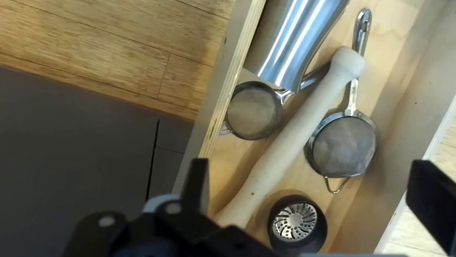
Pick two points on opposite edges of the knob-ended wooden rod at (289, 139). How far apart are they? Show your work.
Actual span ≈ 3.5 cm
Edges: (280, 132), (302, 149)
Apparent span = √((302 - 280)² + (149 - 132)²) = 28 px
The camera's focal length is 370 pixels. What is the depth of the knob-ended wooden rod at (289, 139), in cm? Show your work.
Depth = focal length × actual span / apparent span = 370 × 3.5 / 28 = 46.2 cm
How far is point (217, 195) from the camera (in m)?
0.506
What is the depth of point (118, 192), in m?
0.582
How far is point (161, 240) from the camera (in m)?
0.112
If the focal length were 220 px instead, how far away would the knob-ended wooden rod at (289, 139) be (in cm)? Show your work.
Depth = focal length × actual span / apparent span = 220 × 3.5 / 28 = 27.5 cm
